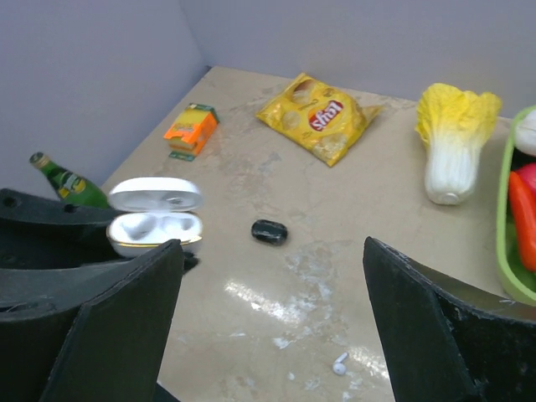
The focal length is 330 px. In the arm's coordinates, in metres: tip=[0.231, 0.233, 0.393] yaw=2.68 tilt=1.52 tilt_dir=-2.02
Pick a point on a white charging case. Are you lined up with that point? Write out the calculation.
White charging case: at (159, 204)
Where the gripper would land if it went straight down: (335, 383)
Gap right in the image ≈ -0.072 m
Gap up in the image ≈ 0.044 m
Image right, in the arm's axes = (cos(yaw), sin(yaw)) = (cos(2.68), sin(2.68)) = (-0.895, 0.445)
Image up, in the arm's axes = (-sin(yaw), cos(yaw)) = (-0.445, -0.895)
Move = gap right * image right + gap up * image up = -0.072 * (-0.895, 0.445) + 0.044 * (-0.445, -0.895) = (0.045, -0.071) m
Target = tip + move = (0.231, 0.233) + (0.045, -0.071) = (0.276, 0.162) m
Distance to move = sqrt(0.045^2 + (-0.071)^2) = 0.084 m
Lined up (within 0.02 m)? 0.084 >= 0.02, so no
